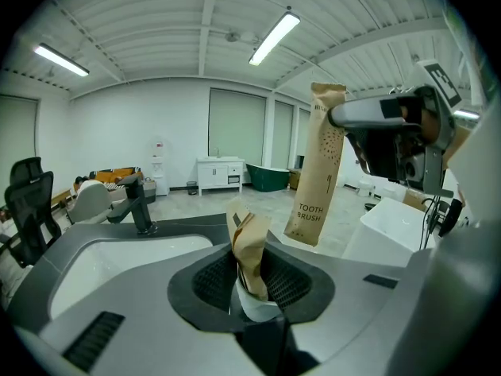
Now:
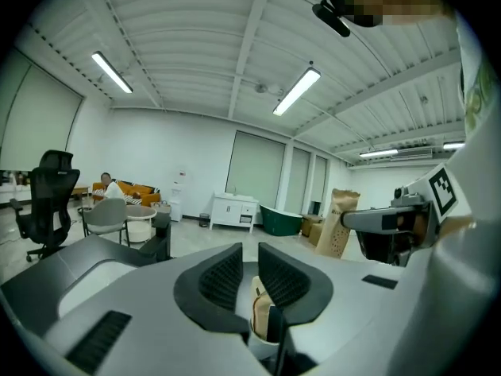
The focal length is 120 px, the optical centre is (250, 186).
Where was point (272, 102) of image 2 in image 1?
[247, 51]
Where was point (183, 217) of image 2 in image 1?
[170, 190]
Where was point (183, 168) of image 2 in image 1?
[159, 139]
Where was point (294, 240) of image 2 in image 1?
[284, 194]
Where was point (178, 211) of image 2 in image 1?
[163, 184]
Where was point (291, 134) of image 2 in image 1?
[272, 86]
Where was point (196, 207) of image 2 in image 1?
[181, 176]
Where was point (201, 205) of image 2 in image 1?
[186, 173]
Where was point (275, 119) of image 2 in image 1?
[252, 71]
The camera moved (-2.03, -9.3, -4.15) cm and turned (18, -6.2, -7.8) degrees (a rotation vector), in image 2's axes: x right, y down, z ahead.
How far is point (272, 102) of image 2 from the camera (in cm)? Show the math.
Same point in image 1: (247, 51)
Lens distortion: too large to triangulate
Depth by eye ≈ 242.5 cm
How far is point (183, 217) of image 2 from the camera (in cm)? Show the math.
Same point in image 1: (170, 190)
Lens distortion: too large to triangulate
Depth by eye ≈ 299.6 cm
